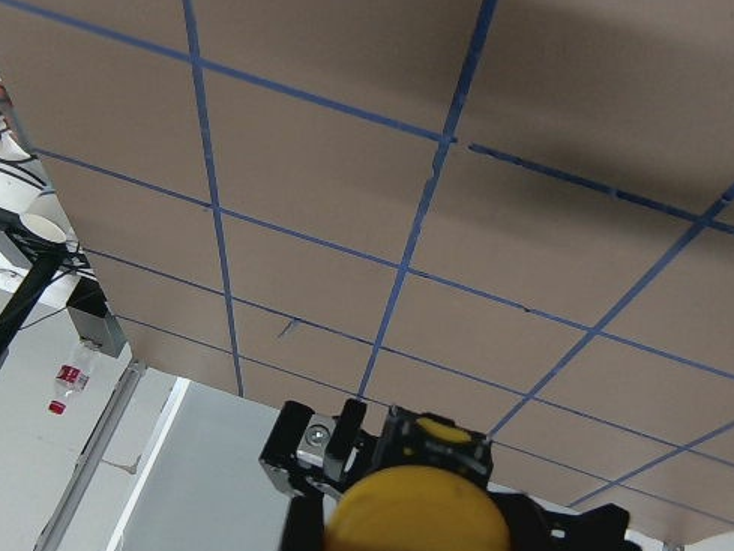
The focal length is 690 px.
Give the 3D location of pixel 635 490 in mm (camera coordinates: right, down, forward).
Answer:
(486, 389, 1256)

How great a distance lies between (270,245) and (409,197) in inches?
9.43

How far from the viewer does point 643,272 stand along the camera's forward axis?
70.9cm

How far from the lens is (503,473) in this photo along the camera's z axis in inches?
54.96

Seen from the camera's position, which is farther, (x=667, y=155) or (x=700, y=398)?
(x=700, y=398)

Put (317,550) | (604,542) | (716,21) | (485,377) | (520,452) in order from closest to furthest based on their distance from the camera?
(317,550), (604,542), (716,21), (485,377), (520,452)

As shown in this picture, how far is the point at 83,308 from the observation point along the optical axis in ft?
4.400

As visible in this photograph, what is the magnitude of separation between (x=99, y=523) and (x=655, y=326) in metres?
2.224

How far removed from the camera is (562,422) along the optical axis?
1.093m

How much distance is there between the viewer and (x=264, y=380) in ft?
4.381

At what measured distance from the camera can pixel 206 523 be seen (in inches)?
95.42

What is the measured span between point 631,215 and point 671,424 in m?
0.473

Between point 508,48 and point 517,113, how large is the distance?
0.066 meters

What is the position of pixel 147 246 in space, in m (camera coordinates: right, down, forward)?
(-0.313, -0.041, 0.990)

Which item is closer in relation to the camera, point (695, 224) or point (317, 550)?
point (317, 550)

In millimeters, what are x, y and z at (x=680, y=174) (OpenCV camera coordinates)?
(262, -84, 582)

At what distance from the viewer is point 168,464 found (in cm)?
249.0

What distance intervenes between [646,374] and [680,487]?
412 mm

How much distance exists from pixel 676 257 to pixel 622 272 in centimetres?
6.0

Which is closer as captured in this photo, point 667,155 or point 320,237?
point 667,155

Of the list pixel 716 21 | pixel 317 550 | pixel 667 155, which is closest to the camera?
pixel 317 550

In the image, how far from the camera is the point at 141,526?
242.1cm

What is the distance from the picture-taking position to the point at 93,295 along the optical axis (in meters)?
1.344
